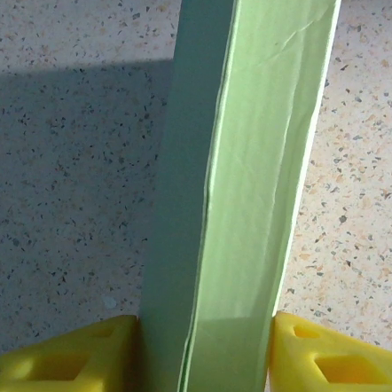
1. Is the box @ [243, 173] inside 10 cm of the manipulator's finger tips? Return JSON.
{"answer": true}
